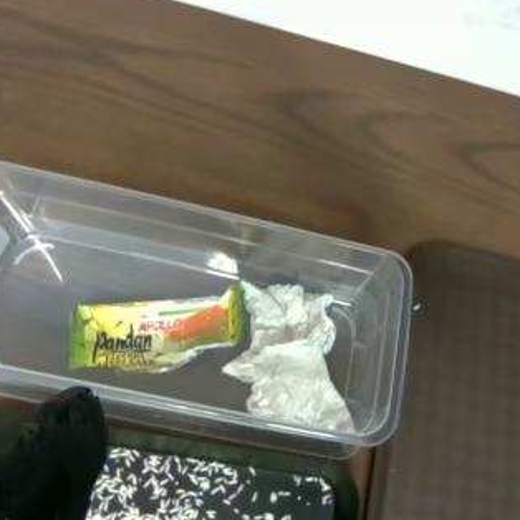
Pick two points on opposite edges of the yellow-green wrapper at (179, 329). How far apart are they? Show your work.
True size ~ 13.0 cm
Opposite edges: (70, 345), (244, 321)
Size in the image = sqrt((244 - 70)**2 + (345 - 321)**2) = 176 px
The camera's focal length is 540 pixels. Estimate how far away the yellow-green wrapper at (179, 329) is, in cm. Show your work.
Depth = focal length * true size / size in the image = 540 * 13.0 / 176 = 39.9 cm
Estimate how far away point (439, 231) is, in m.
0.530
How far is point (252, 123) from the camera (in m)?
0.547
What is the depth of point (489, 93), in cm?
63.0
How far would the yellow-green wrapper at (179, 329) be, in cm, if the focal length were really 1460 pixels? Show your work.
Depth = focal length * true size / size in the image = 1460 * 13.0 / 176 = 107.8 cm
